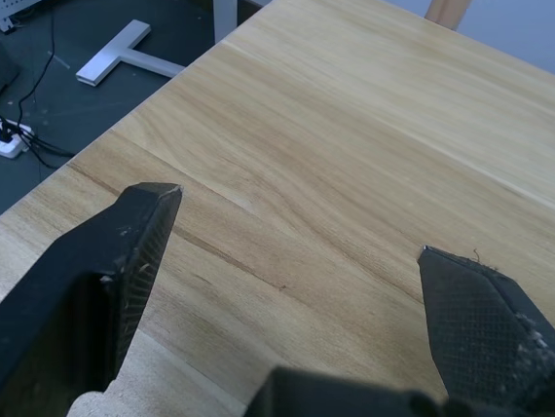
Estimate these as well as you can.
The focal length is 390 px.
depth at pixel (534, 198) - 17.8 centimetres.
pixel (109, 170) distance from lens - 17.5 centimetres.
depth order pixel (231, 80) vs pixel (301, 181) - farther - Pixel (231, 80).
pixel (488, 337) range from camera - 7.2 centimetres.
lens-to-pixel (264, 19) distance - 25.6 centimetres.
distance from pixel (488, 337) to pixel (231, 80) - 18.8 centimetres.
